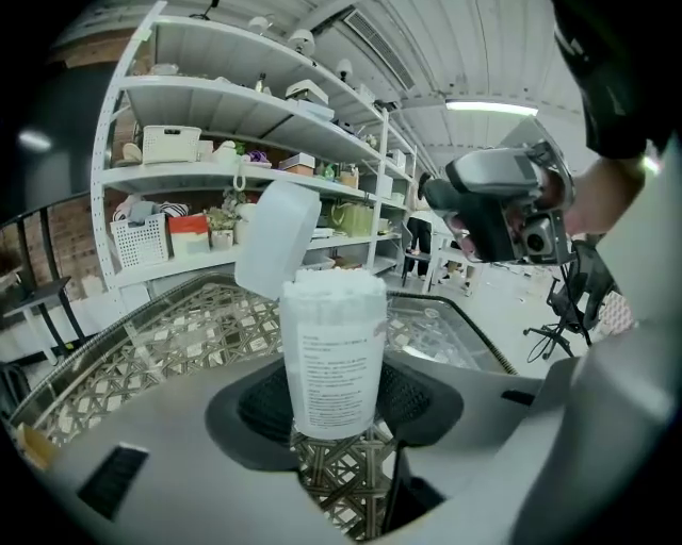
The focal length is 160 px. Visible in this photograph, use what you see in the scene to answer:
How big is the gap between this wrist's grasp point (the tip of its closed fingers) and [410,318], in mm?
218

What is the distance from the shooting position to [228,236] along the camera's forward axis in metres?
0.774

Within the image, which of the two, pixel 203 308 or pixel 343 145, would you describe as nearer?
pixel 203 308

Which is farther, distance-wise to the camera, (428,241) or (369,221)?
(428,241)

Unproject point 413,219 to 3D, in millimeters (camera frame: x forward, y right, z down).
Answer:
(2095, 1114, -765)

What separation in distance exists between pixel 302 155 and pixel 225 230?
67.8 cm

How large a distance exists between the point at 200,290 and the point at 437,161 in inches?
234.42

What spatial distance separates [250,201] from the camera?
2.908 ft

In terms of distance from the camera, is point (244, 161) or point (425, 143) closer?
point (244, 161)

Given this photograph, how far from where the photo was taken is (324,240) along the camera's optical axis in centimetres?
120.1

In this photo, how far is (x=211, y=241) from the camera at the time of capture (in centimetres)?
76.5

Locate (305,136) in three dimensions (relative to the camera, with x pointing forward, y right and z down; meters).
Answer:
(1.004, -0.232, -1.052)

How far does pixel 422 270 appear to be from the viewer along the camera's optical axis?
2.298 meters

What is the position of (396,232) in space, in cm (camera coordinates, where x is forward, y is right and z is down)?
(230.1, 92.4, -61.8)

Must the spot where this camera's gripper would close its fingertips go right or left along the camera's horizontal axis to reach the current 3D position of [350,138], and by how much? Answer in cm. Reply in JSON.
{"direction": "right", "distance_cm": 10.1}

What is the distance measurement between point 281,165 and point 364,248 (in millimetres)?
1642

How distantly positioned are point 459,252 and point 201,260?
2161 millimetres

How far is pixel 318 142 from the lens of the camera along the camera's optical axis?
3.630ft

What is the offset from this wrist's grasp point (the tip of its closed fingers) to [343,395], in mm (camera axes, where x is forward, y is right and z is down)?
(-40, -4, 9)

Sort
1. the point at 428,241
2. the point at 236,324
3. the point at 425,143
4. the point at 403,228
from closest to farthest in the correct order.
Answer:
the point at 236,324 → the point at 403,228 → the point at 428,241 → the point at 425,143

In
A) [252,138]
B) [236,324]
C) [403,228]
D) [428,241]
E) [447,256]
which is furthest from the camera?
[428,241]

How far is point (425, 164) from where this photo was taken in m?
3.615

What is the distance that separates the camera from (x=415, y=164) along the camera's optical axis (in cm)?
197.0

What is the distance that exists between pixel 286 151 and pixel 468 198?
1693 mm

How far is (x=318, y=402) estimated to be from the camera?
2.80 inches

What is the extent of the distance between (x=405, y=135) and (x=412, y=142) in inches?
14.62

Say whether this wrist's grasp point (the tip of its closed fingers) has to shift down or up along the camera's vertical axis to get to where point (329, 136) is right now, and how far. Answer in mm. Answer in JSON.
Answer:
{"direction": "up", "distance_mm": 1078}
